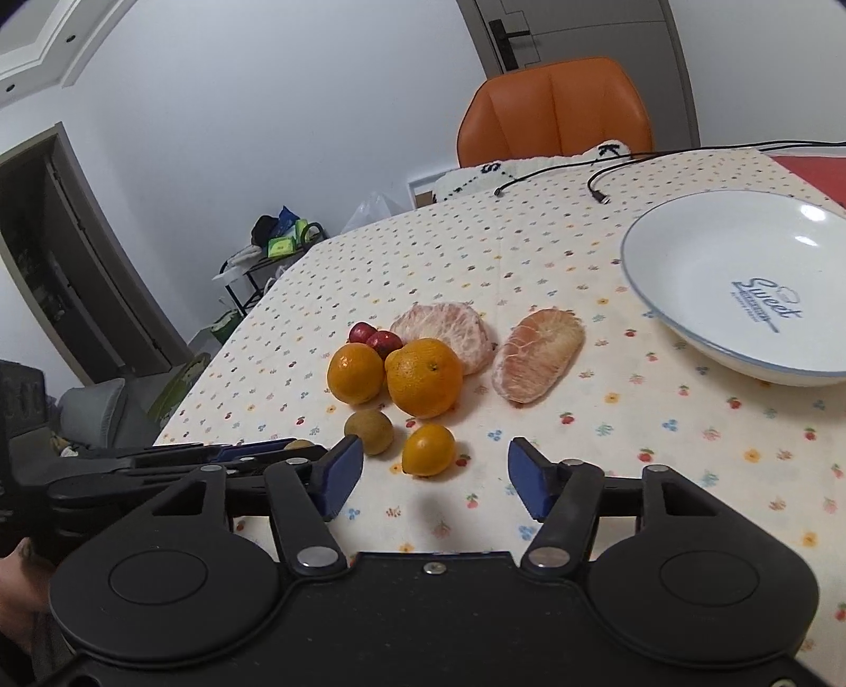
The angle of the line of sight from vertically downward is 56 deg.
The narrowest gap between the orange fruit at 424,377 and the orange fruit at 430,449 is 1.8 cm.
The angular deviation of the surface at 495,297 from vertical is 90 deg.
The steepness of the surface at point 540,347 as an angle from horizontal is 30 deg.
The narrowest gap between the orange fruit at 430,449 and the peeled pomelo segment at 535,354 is 3.4 cm.
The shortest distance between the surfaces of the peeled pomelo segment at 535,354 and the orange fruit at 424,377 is 1.7 cm.
